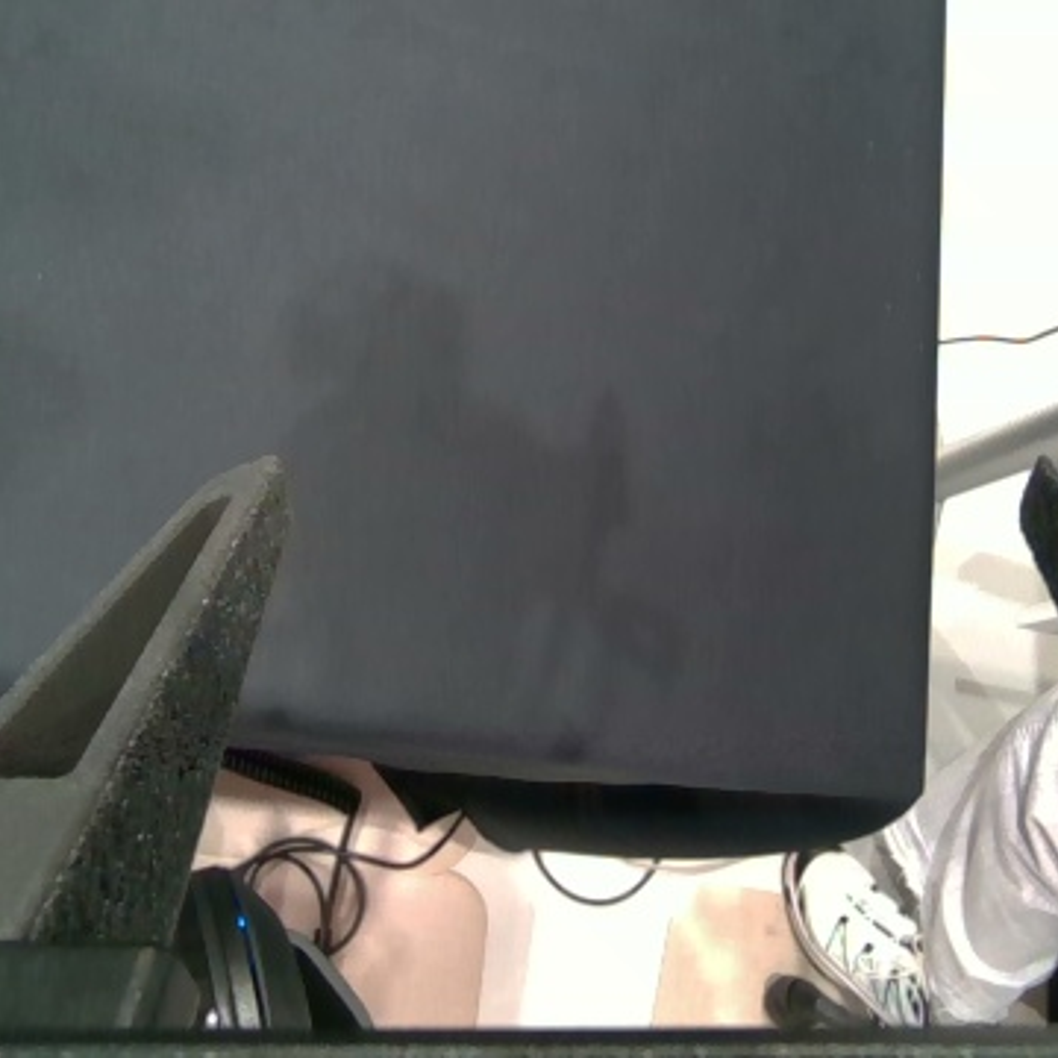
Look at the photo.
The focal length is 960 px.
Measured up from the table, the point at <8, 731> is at 0.244 meters.
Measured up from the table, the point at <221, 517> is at 0.224 meters.
